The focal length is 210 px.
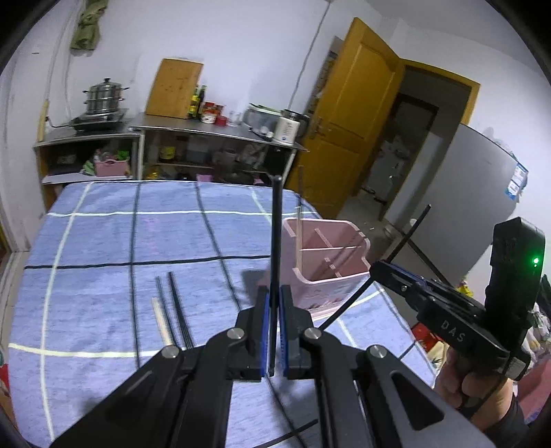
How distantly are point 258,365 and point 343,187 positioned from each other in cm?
214.1

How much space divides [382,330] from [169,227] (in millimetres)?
480

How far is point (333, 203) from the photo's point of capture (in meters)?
2.099

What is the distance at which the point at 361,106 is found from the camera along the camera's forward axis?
1.419m

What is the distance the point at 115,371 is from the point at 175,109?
1513 millimetres

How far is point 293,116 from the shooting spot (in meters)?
1.220

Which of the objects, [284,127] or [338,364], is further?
[284,127]

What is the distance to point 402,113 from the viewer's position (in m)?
2.542

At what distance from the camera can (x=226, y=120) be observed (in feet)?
4.408

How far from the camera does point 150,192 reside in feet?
1.521

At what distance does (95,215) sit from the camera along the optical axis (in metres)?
0.336

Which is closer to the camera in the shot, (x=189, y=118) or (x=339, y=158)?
(x=189, y=118)

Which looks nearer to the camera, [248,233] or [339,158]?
[248,233]

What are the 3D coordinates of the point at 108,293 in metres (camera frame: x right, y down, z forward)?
(-0.246, 0.085, 0.241)

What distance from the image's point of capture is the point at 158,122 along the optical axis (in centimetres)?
99.9

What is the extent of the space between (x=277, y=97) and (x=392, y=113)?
7.887ft

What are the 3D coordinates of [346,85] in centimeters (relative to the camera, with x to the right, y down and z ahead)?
(56.2, -114.3, 124.0)
